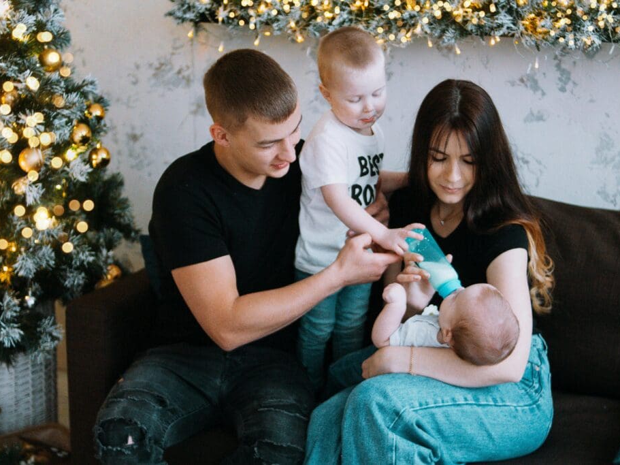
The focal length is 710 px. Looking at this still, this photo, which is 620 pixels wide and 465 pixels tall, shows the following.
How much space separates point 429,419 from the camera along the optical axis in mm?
1554

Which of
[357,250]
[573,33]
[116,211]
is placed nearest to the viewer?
[357,250]

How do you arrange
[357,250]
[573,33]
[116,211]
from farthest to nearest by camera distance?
1. [116,211]
2. [573,33]
3. [357,250]

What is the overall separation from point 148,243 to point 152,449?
62 cm

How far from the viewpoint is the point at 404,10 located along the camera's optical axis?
212cm

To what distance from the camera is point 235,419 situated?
68.7 inches

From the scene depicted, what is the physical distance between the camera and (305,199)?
1.89 meters

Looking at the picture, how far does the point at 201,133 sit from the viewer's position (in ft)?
8.75

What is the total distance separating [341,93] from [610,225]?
2.74 ft

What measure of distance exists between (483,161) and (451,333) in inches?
17.4

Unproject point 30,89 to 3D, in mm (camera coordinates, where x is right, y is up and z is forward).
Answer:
(-794, 407, 2033)

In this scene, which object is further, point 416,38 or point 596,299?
point 416,38

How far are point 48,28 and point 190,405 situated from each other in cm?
116

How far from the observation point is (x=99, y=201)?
2.36m

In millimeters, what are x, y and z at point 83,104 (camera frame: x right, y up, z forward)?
(-687, 388, 2163)

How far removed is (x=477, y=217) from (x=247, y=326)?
0.63 metres

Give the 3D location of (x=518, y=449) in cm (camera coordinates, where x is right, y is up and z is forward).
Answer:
(48, -50, 163)

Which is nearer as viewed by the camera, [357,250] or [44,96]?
[357,250]

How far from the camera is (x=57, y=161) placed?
2.06m

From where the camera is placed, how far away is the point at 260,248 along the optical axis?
1.87 m

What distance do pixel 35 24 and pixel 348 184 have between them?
40.0 inches

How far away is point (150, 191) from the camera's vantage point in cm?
282

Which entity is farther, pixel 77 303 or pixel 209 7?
pixel 209 7
